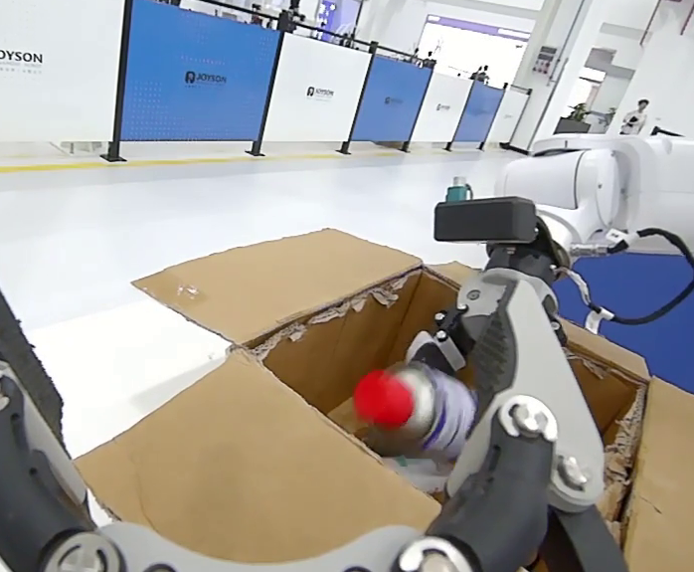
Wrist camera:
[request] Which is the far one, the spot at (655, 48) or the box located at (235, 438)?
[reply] spot at (655, 48)
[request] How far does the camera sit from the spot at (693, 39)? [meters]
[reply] 9.430
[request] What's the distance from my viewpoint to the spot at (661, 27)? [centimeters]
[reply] 960.3
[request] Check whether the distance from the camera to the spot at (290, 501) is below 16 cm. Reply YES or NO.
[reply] NO
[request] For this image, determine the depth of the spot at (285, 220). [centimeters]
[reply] 302.1
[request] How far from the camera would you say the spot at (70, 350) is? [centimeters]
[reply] 48.1
